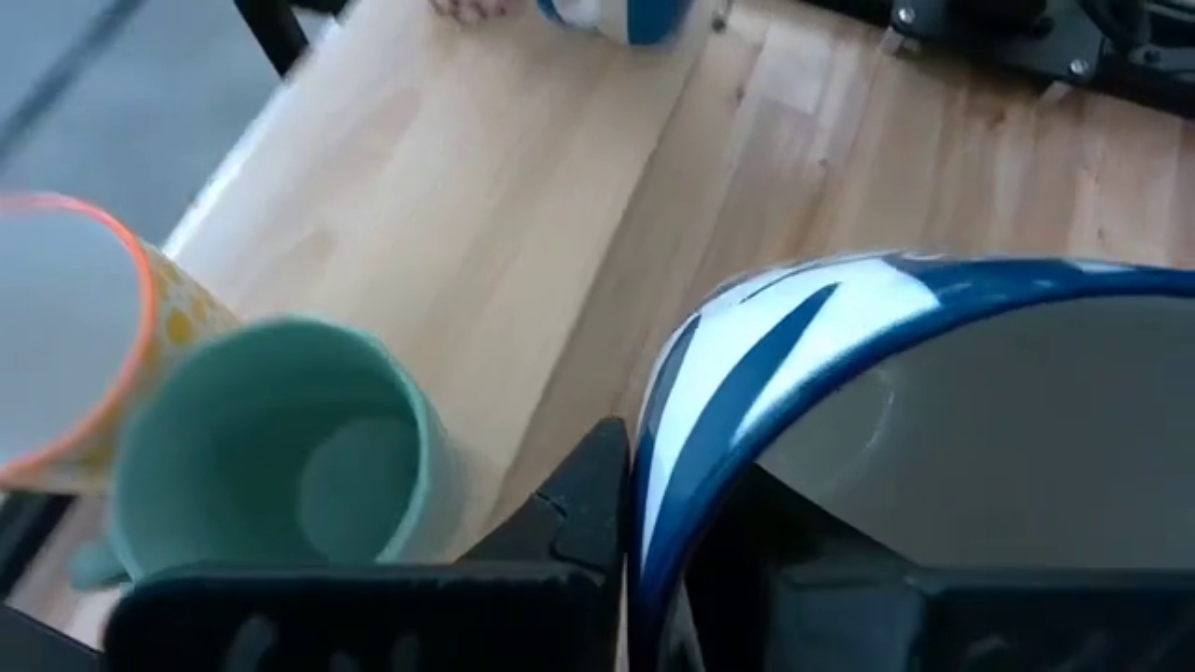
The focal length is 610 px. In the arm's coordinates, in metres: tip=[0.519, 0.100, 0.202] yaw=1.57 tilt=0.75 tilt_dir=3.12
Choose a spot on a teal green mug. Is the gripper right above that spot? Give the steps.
Teal green mug: pixel (282, 469)
Where the gripper would land: (657, 446)
Error right in the image ≈ -0.138 m
Error up in the image ≈ 0.023 m (measured parallel to the ground, though from here the point appears below the landing spot)
Image right, in the arm's axes = (cos(yaw), sin(yaw)) = (cos(1.57), sin(1.57)) = (0.001, 1.000)
Image up, in the arm's axes = (-sin(yaw), cos(yaw)) = (-1.000, 0.001)
Move = error right * image right + error up * image up = -0.138 * (0.001, 1.000) + 0.023 * (-1.000, 0.001) = (-0.023, -0.138) m
New position = tip + move = (0.519, 0.100) + (-0.023, -0.138) = (0.496, -0.038) m
Length of the move = sqrt((-0.023)^2 + (-0.138)^2) = 0.140 m
Lined up (within 0.02 m)? 0.140 >= 0.02, so no
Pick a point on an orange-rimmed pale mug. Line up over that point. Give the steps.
Orange-rimmed pale mug: pixel (56, 336)
Where the gripper would land: (657, 446)
Error right in the image ≈ -0.163 m
Error up in the image ≈ 0.043 m
Image right, in the arm's axes = (cos(yaw), sin(yaw)) = (cos(1.57), sin(1.57)) = (0.001, 1.000)
Image up, in the arm's axes = (-sin(yaw), cos(yaw)) = (-1.000, 0.001)
Move = error right * image right + error up * image up = -0.163 * (0.001, 1.000) + 0.043 * (-1.000, 0.001) = (-0.043, -0.163) m
New position = tip + move = (0.519, 0.100) + (-0.043, -0.163) = (0.476, -0.063) m
Length of the move = sqrt((-0.043)^2 + (-0.163)^2) = 0.169 m
Already lined up (within 0.02 m)? 0.169 >= 0.02, so no
